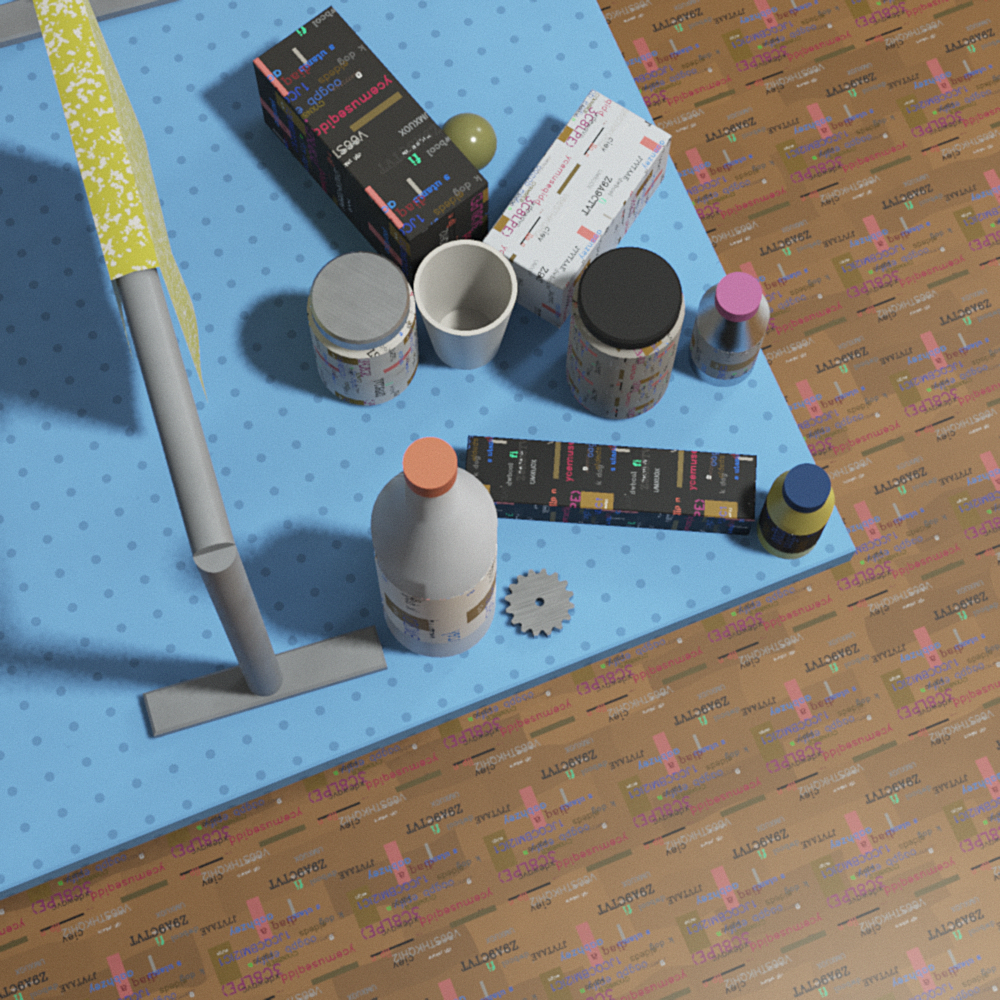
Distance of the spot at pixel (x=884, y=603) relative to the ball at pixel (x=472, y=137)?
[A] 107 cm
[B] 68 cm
[A]
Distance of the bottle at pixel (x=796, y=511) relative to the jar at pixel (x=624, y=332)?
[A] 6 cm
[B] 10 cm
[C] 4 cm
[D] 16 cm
[D]
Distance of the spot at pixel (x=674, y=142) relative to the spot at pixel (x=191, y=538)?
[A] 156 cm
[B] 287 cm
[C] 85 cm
[A]
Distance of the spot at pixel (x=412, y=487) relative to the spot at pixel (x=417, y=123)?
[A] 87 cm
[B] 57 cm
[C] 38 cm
[C]
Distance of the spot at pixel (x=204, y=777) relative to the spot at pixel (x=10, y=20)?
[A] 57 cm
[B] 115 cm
[A]
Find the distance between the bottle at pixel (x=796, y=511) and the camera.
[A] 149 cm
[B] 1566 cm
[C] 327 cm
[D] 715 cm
[A]
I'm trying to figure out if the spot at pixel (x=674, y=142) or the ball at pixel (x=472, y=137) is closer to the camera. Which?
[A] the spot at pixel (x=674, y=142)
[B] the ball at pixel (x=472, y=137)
[B]
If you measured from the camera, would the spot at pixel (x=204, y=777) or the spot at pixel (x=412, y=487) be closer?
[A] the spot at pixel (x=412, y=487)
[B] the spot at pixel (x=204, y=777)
[A]
